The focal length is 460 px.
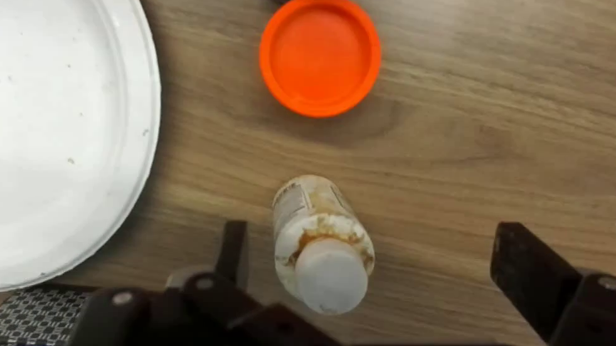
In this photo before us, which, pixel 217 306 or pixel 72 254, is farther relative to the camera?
pixel 72 254

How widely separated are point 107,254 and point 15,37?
126 millimetres

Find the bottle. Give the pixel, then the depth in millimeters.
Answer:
[323, 241], 174 millimeters

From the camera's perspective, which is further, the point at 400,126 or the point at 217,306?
the point at 400,126

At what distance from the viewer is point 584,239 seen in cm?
28.2

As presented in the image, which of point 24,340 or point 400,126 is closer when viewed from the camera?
point 24,340

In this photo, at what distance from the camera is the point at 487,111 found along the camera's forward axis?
260 mm

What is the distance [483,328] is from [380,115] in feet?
0.49

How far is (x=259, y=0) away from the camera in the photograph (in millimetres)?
237

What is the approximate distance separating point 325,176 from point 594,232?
165 mm

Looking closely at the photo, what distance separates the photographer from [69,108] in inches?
9.46

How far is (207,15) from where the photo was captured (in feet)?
0.78

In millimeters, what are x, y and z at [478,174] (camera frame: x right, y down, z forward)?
(97, 1, 268)

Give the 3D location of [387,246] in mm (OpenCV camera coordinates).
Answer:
(46, 43, 273)

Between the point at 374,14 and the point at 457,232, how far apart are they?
134mm

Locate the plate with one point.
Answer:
(7, 135)

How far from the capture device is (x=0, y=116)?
238mm

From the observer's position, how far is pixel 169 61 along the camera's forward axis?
0.24 metres

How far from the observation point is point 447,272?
280 mm
